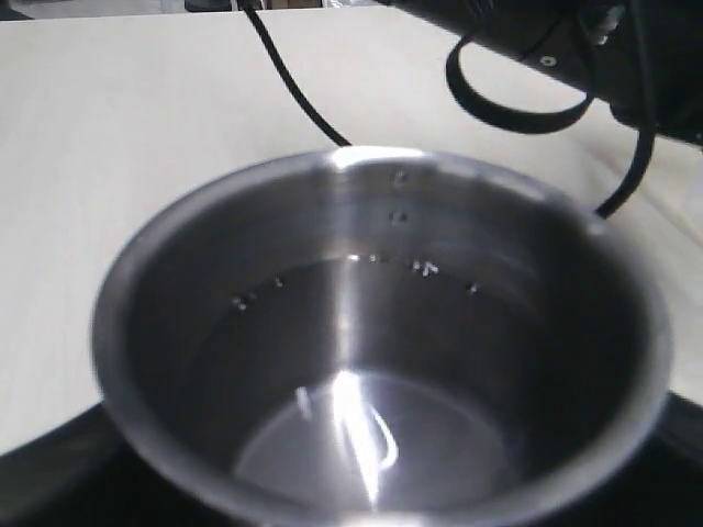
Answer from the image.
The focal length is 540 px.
Range to point (367, 138)?
[A] 198 mm
[B] 124 mm
[C] 78 mm
[D] 315 mm
Answer: [D] 315 mm
whats closer to the camera point (92, 253) or point (401, 89)
[A] point (401, 89)
[B] point (92, 253)
Answer: [B] point (92, 253)
By what amount is point (208, 105) deeper than point (65, 332)?
[A] 73 mm
[B] 141 mm
Answer: [B] 141 mm
Which has the larger distance to the camera, point (416, 114) or point (63, 205)?
[A] point (416, 114)
[B] point (63, 205)
Answer: [A] point (416, 114)
